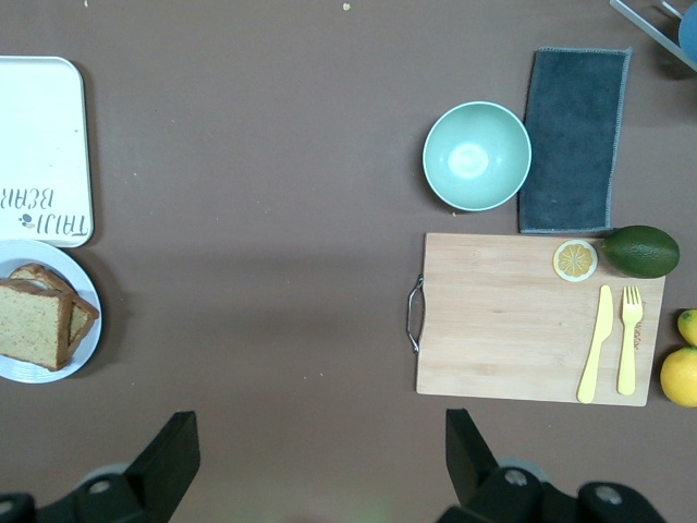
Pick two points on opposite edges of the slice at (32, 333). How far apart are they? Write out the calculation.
True span ≈ 10.8 cm
Opposite edges: (30, 362), (37, 287)
Apparent span = sqrt((37 - 30)^2 + (362 - 287)^2) = 75 px
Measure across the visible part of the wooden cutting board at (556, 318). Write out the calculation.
True span ≈ 32.2 cm
Opposite edges: (425, 311), (657, 324)
Apparent span = sqrt((657 - 425)^2 + (324 - 311)^2) = 232 px
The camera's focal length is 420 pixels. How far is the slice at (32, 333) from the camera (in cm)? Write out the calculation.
Distance from the camera = focal length * true span / apparent span = 420 * 10.8 / 75 = 60.5 cm
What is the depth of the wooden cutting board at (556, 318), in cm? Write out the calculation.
Distance from the camera = focal length * true span / apparent span = 420 * 32.2 / 232 = 58.3 cm
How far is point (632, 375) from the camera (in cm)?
59.1
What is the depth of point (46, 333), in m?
0.579
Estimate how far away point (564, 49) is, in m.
0.541
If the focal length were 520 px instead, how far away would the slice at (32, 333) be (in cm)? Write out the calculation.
Distance from the camera = focal length * true span / apparent span = 520 * 10.8 / 75 = 74.9 cm
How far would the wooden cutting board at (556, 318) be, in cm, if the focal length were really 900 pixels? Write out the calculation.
Distance from the camera = focal length * true span / apparent span = 900 * 32.2 / 232 = 124.9 cm
